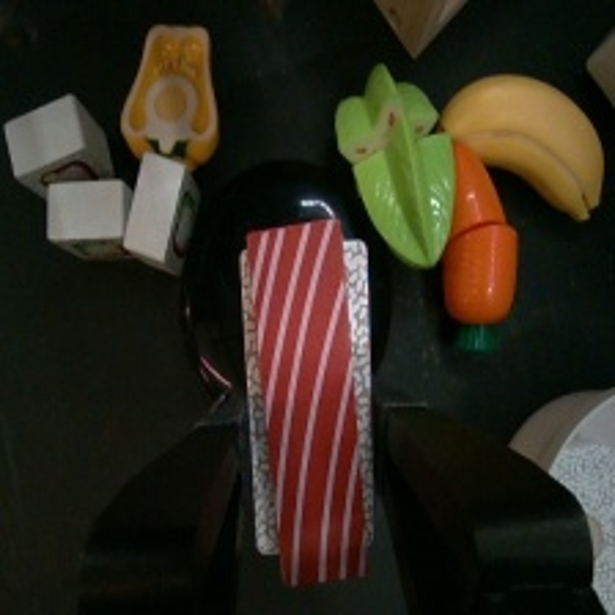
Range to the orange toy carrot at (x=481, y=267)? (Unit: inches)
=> The orange toy carrot at (x=481, y=267) sits about 8.2 in away.
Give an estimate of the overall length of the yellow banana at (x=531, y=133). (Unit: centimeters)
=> Maybe 8.2 cm.
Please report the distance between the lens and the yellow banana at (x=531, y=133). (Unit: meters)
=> Close to 0.219 m.
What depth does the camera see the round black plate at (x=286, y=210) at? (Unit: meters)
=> Around 0.230 m.
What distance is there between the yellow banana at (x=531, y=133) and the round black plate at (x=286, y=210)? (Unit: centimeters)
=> Straight line: 12.8 cm.
